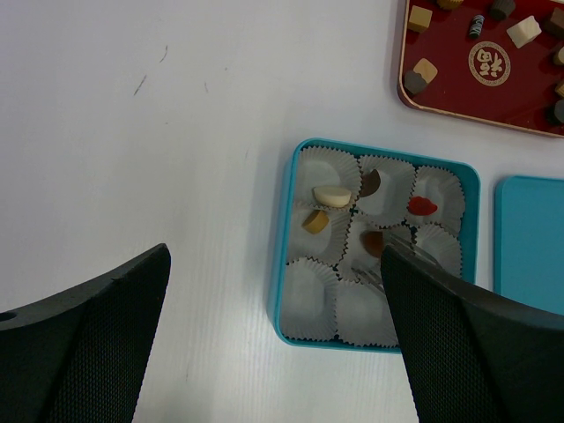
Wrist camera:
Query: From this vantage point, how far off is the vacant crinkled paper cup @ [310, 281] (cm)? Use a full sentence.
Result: The vacant crinkled paper cup @ [310, 281] sits 34.6 cm from the camera.
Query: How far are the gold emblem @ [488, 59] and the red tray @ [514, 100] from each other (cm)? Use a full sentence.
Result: Measured point to point, the gold emblem @ [488, 59] and the red tray @ [514, 100] are 5.7 cm apart.
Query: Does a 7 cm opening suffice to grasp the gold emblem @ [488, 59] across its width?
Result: yes
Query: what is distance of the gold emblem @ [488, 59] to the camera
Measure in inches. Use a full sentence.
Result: The gold emblem @ [488, 59] appears at a camera distance of 15.9 in.
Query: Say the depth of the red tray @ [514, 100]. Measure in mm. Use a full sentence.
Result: The camera sees the red tray @ [514, 100] at a depth of 403 mm.
